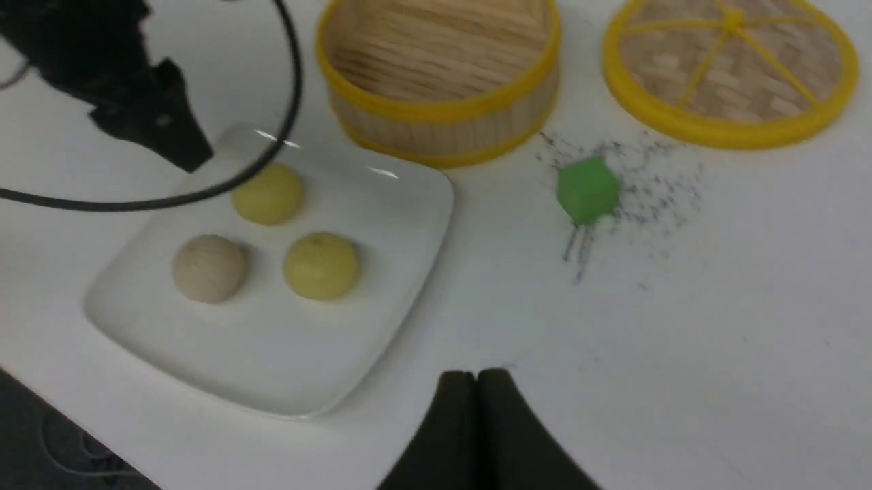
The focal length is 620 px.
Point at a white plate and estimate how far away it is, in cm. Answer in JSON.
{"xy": [276, 351], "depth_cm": 44.5}
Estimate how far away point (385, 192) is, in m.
0.518
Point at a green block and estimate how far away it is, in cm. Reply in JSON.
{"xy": [588, 184], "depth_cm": 46.5}
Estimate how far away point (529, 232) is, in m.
0.488
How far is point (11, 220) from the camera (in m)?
0.545
